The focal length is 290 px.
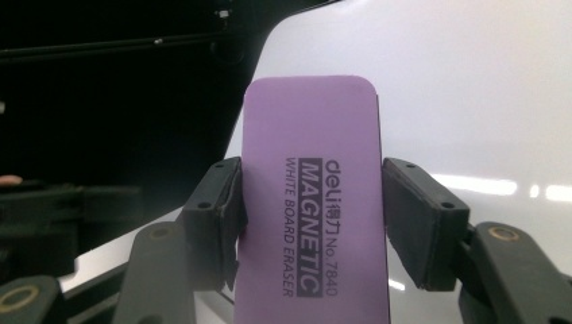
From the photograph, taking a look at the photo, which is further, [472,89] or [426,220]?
[472,89]

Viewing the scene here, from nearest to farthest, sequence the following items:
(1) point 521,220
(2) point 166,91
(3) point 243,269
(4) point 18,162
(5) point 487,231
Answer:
1. (5) point 487,231
2. (3) point 243,269
3. (1) point 521,220
4. (4) point 18,162
5. (2) point 166,91

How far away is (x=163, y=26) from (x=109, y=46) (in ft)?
0.746

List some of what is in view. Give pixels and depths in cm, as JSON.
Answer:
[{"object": "purple magnetic whiteboard eraser", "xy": [310, 203], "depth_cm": 9.5}]

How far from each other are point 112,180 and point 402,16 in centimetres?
111.4

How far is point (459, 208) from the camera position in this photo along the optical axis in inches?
2.72

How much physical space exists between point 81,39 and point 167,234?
116.0cm

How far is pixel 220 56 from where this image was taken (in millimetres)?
1324

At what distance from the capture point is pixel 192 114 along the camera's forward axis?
4.107 feet

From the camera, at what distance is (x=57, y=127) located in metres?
0.930

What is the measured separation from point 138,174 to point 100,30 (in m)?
0.516

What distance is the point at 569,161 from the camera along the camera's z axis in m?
0.134

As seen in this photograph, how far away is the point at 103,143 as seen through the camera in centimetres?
102.1

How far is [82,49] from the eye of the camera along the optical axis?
94.9 centimetres

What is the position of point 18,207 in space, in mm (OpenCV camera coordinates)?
(-160, 27, 175)

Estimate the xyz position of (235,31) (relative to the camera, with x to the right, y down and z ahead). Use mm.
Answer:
(-232, -617, 1376)

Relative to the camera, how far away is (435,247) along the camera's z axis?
7.2 centimetres

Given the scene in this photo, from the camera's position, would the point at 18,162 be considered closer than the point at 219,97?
Yes
